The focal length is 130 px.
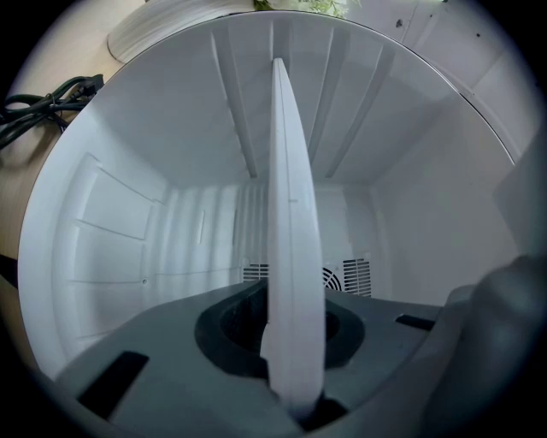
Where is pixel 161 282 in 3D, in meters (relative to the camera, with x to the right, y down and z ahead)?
(-0.206, 0.118, 0.177)

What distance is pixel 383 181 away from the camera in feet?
0.55

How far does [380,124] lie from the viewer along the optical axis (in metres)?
0.10

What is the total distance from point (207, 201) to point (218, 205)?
0.081 ft

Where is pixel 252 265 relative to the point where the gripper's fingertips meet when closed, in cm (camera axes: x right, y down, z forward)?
(-4.1, 1.6, 7.1)

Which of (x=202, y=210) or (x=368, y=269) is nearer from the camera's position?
(x=368, y=269)

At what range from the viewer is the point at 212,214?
0.20 metres

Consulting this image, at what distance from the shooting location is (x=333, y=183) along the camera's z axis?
20.1cm

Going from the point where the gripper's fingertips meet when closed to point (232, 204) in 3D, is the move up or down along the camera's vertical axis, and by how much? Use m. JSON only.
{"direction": "up", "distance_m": 0.076}

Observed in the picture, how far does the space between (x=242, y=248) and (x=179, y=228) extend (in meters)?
0.13

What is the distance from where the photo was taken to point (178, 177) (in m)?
0.18

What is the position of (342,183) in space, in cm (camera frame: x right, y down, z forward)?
(11.3, -5.9, 19.9)

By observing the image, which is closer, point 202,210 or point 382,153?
point 382,153

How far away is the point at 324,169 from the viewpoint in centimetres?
17.5

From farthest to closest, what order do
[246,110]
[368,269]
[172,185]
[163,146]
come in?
[172,185] > [368,269] > [163,146] > [246,110]

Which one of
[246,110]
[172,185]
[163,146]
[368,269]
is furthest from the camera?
[172,185]

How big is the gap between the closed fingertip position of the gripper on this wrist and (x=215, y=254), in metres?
0.13

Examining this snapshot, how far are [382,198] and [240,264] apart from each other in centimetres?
25.0

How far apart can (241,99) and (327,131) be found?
0.322 feet

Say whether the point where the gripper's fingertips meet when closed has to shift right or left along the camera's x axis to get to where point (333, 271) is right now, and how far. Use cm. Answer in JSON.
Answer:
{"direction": "right", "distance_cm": 7.5}

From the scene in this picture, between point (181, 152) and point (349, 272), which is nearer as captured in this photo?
point (181, 152)

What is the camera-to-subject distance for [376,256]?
172 millimetres

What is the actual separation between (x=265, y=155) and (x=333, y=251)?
0.535 ft

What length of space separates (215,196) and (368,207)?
0.867 feet

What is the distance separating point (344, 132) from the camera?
0.12 m

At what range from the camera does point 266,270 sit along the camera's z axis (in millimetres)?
180

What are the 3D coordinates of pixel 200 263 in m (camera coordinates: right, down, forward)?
(-0.119, 0.072, 0.184)
